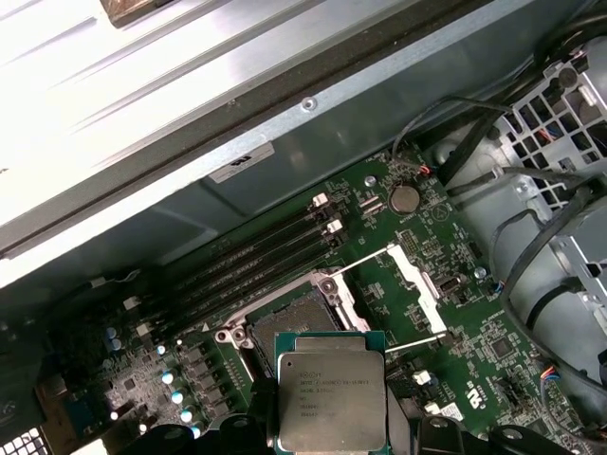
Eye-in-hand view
Q1. I'd like the distance from the camera to the point at (62, 205). In centimetres, please. Roughly is fine.
A1. 12

Q2. Where along the depth axis is the point at (122, 44), counting from the camera? In centimetres, please. Roughly is fine.
A2. 31

Q3. I'd like the distance from the camera to the point at (224, 67). In centimetres, please. Roughly is fine.
A3. 30

Q4. Find the depth of the point at (340, 312). In centimetres, please. Roughly is fine.
A4. 26

Q5. How far back is the point at (78, 88) relative to the point at (416, 435), as seen by the camera? In centimetres, please. Roughly is fine.
A5. 21

Q6. What depth would a depth sensor at the camera report for the point at (71, 413)? In centimetres, please. Roughly is fine.
A6. 25

